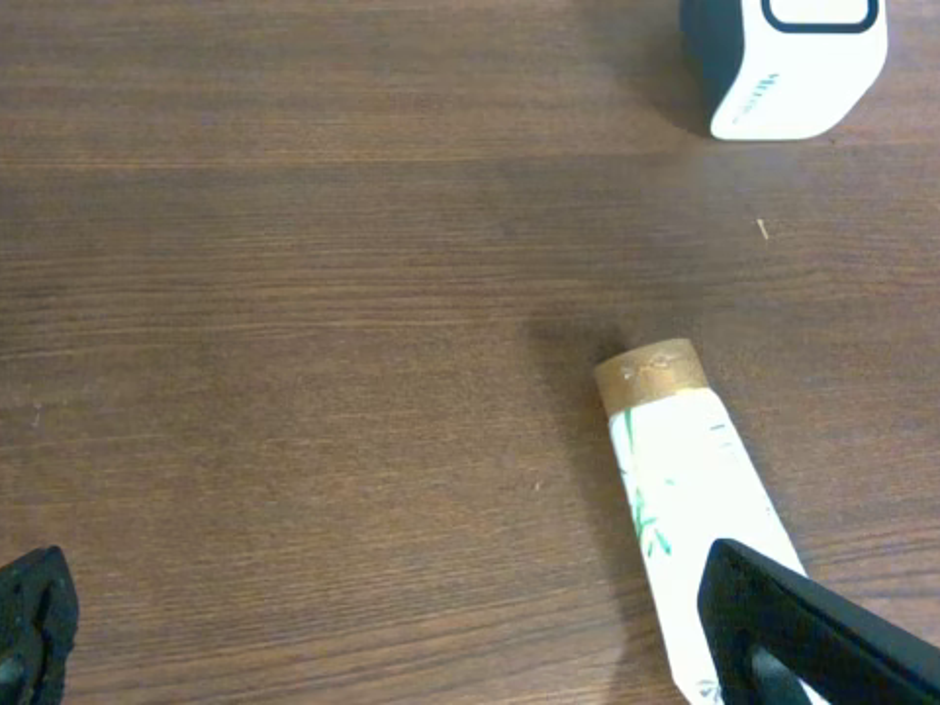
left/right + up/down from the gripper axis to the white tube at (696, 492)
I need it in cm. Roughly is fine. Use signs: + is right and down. [13, 10]
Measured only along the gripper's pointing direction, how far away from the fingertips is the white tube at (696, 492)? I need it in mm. 149
